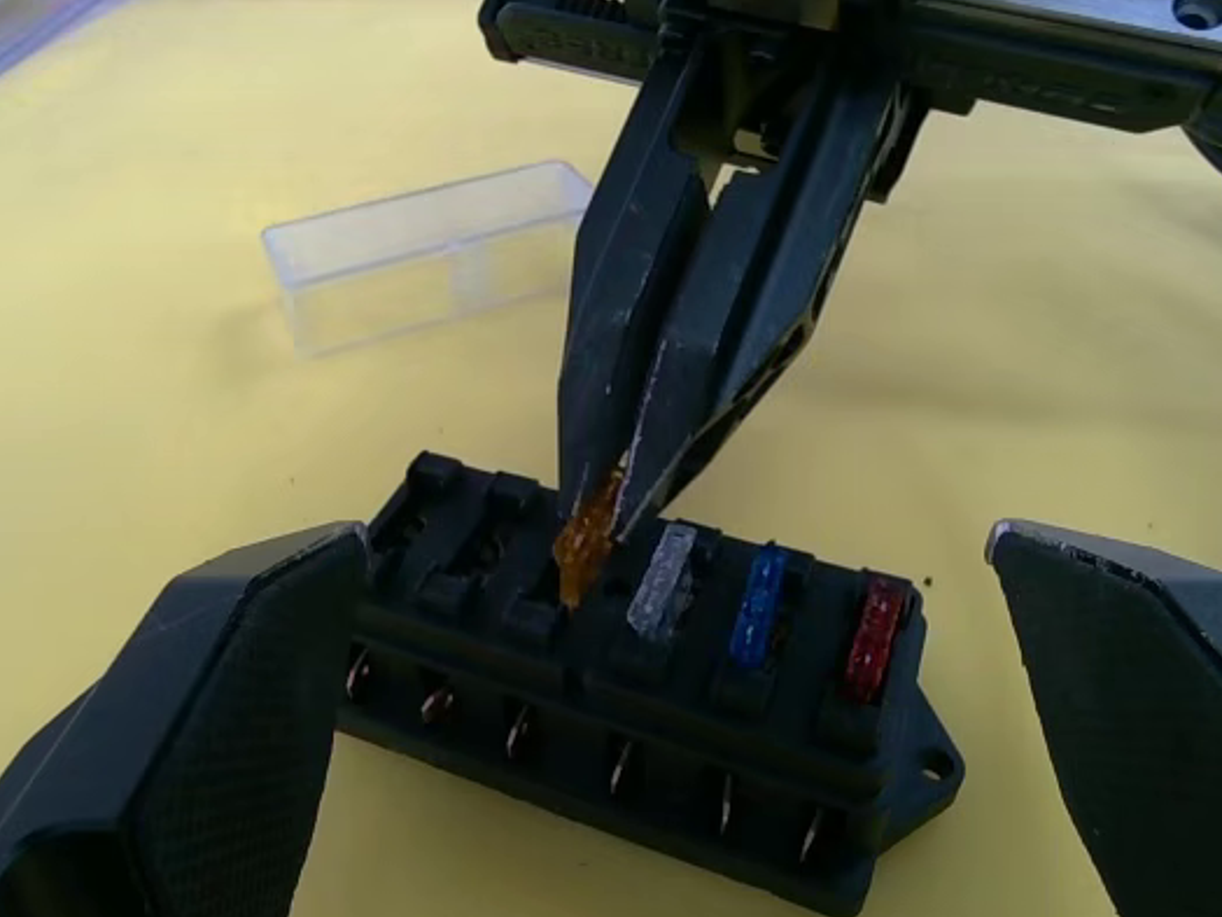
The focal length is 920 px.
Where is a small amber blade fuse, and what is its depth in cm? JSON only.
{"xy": [586, 547], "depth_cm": 12.7}
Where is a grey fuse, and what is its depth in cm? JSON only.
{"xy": [661, 582], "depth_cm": 13.9}
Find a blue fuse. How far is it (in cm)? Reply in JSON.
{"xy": [756, 603], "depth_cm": 13.5}
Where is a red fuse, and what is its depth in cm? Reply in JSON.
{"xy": [873, 638], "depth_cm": 13.1}
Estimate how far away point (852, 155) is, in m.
0.12
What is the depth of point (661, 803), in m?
0.14
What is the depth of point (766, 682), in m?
0.13
